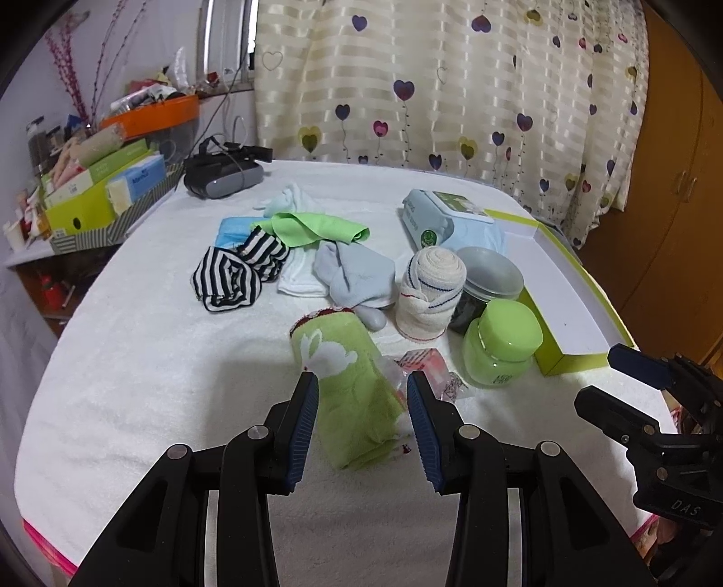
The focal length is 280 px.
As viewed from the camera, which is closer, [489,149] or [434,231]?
[434,231]

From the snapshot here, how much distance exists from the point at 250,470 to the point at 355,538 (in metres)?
0.11

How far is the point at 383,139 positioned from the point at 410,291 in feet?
2.19

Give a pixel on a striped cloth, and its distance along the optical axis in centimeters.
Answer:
(235, 270), 23.6 centimeters

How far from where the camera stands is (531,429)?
178 millimetres

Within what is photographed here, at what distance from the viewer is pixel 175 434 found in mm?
150

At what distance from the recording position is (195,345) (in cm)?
20.6

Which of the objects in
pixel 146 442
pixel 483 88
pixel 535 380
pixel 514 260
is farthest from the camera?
pixel 483 88

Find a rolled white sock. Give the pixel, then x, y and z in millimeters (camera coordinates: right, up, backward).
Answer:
[429,294], at (49, 9, -194)

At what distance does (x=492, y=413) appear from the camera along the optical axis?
189 mm

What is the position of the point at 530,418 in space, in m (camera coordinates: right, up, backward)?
(0.139, -0.092, -0.185)

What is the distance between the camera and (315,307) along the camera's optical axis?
25.2 cm

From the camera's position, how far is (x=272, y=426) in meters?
0.08

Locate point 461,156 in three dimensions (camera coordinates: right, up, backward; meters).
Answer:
(0.311, 0.465, -0.732)

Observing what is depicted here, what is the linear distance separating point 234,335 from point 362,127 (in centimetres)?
66.3

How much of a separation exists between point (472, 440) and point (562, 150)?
107.5cm

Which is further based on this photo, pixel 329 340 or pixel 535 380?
pixel 535 380

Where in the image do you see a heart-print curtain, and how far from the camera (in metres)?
(452, 81), 0.538 metres

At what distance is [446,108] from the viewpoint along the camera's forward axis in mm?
597

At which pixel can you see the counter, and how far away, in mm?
(158,361), 187 mm

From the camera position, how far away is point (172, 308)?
0.23 metres
